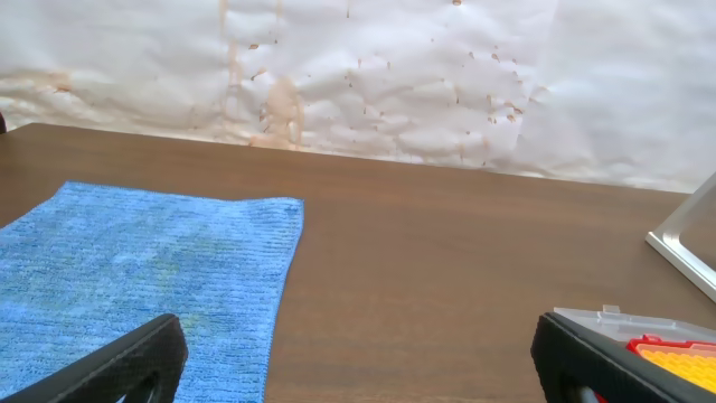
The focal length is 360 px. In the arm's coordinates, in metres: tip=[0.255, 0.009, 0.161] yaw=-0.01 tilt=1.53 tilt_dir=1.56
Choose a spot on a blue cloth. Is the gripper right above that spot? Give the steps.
Blue cloth: at (120, 255)
Spot straight below the gripper: below the picture
Gap right in the picture ~ -0.218 m
Gap up in the picture ~ 0.197 m
Picture right, in the arm's axes = (cos(yaw), sin(yaw)) = (cos(-0.01), sin(-0.01)) = (1.000, -0.010)
Picture up, in the arm's axes = (-sin(yaw), cos(yaw)) = (0.010, 1.000)
Move = gap right * picture right + gap up * picture up = -0.218 * (1.000, -0.010) + 0.197 * (0.010, 1.000) = (-0.216, 0.199) m
New position = tip + move = (0.255, 0.009) + (-0.216, 0.199) = (0.039, 0.208) m
Length of the move = sqrt((-0.216)**2 + 0.199**2) = 0.294 m
Lined up (within 0.02 m)? 0.294 >= 0.02, so no
